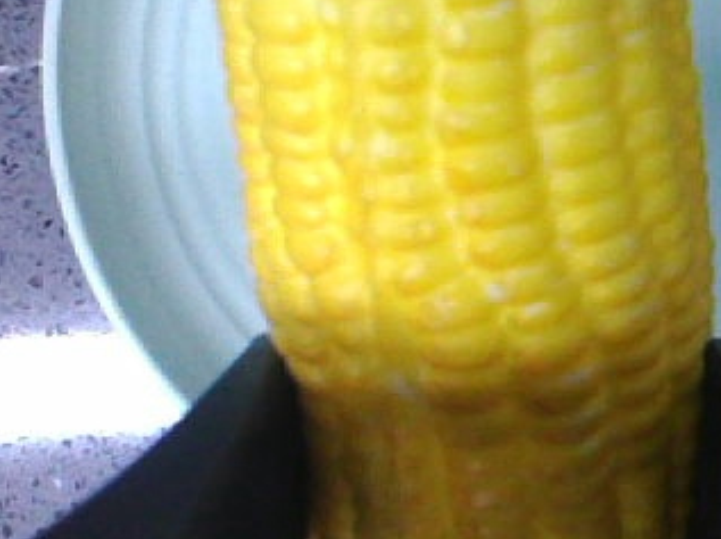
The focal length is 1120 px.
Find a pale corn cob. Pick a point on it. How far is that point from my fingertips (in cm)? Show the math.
Where the fingertips would meet: at (510, 418), depth: about 12.0 cm
Pale corn cob: at (453, 14), depth: about 8.8 cm
Forward = object depth - fingertip depth = 8.8 - 12.0 = -3.2 cm
Right of the fingertips: about -0.4 cm
Down from the fingertips: about -4.0 cm
Distance = sqrt(forward^2 + right^2 + down^2) = sqrt((-3.2)^2 + (-0.4)^2 + (-4.0)^2) = 5.1 cm
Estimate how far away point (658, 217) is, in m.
0.098
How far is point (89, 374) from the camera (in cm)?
24.4
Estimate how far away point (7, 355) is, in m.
0.243
